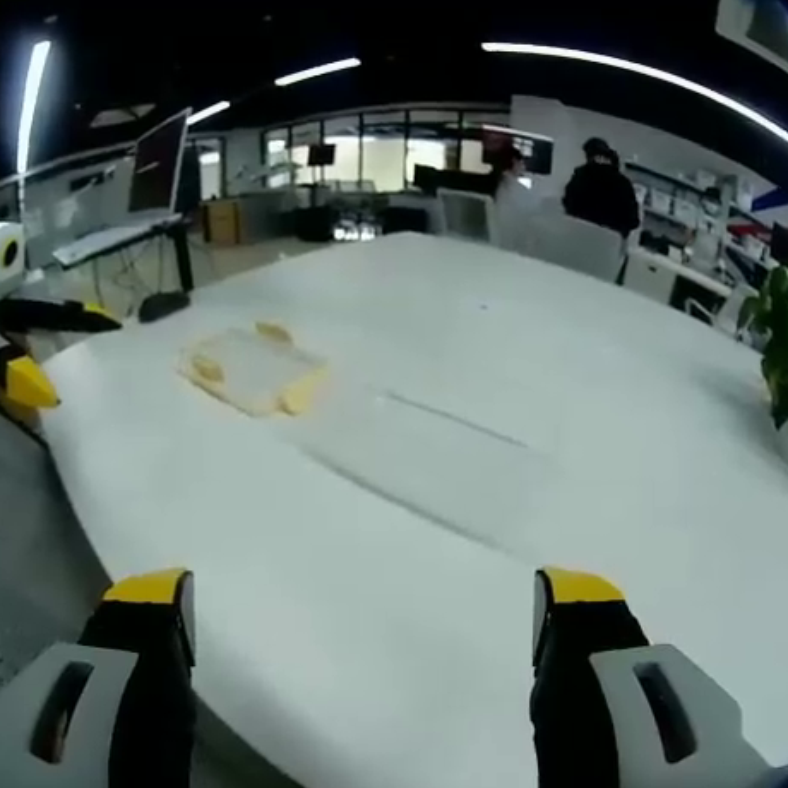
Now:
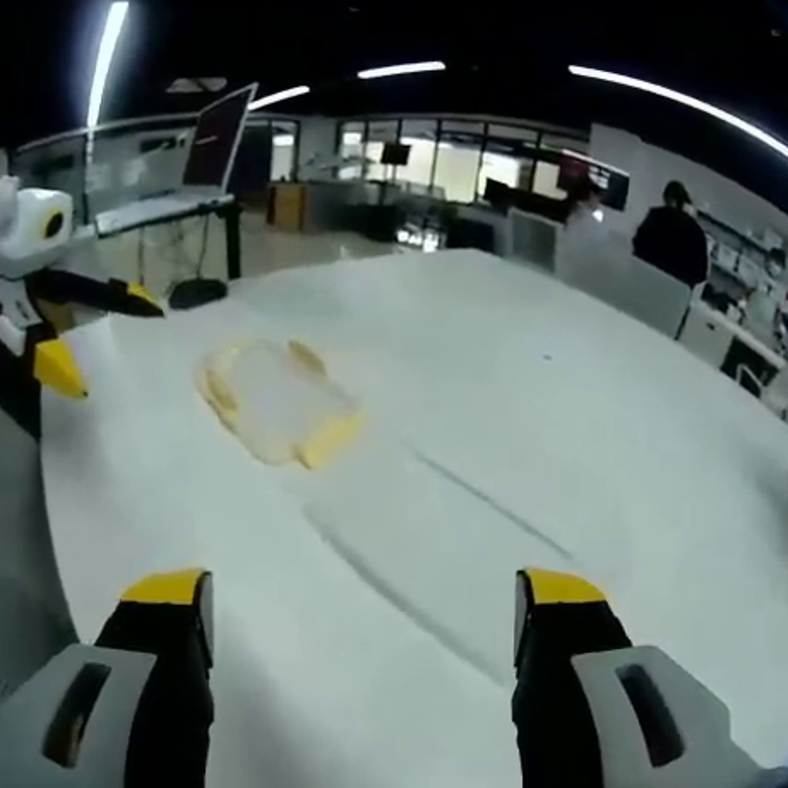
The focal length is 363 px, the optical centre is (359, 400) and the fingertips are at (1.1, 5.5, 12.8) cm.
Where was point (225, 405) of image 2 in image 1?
[211, 378]
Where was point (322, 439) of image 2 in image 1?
[300, 390]
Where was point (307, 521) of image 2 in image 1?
[299, 451]
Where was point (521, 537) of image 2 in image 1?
[492, 443]
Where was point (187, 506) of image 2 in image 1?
[192, 462]
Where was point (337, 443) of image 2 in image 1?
[314, 393]
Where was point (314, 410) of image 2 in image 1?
[289, 372]
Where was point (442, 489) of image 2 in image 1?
[412, 414]
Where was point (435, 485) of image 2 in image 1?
[405, 412]
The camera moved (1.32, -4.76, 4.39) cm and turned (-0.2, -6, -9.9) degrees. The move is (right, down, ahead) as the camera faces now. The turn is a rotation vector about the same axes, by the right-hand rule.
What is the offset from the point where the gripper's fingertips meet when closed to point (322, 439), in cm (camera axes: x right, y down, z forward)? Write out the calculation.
Match in image 1: (300, 390)
Lens distortion: small
Corrected for the turn = (300, 390) rotated by (0.2, 6, 9.9) degrees = (341, 382)
Parallax in y = 382 − 439 = -57 px
Pixels from centre = 382 − 400 = -18 px
Depth = (focal length × move down − pixels from centre × move ahead) ÷ parallax = (363 × (-4.76) − (-18) × 4.39) ÷ (-57) = (-1727.88 − (-79.02)) ÷ (-57) = -1648.86 ÷ (-57) = 28.9 cm
Right of the camera = (x − centre x) × depth ÷ focal length = (322 − 359) × 28.9 ÷ 363 = -2.9 cm
Down from the camera = (y − centre y) × depth ÷ focal length = (439 − 400) × 28.9 ÷ 363 = 3.1 cm
From the fingertips = (right, down, depth) − fingertips = (-2.9, 3.1, 28.9) − (1.1, 5.5, 12.8) = (-4.0, -2.4, 16.1) cm
Between the fingers? no
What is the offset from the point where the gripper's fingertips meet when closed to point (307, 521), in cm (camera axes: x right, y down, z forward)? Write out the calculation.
Match in image 1: (299, 451)
Lens distortion: small
Corrected for the turn = (299, 451) rotated by (0.2, 6, 9.9) degrees = (330, 441)
Parallax in y = 441 − 521 = -80 px
Pixels from centre = 441 − 400 = 41 px
Depth = (focal length × move down − pixels from centre × move ahead) ÷ parallax = (363 × (-4.76) − 41 × 4.39) ÷ (-80) = (-1727.88 − 179.99) ÷ (-80) = -1907.87 ÷ (-80) = 23.8 cm
Right of the camera ≈ -3.6 cm
Down from the camera ≈ 8.3 cm
From the fingertips = (right, down, depth) − fingertips = (-3.6, 8.3, 23.8) − (1.1, 5.5, 12.8) = (-4.7, 2.8, 11.0) cm
Between the fingers? no
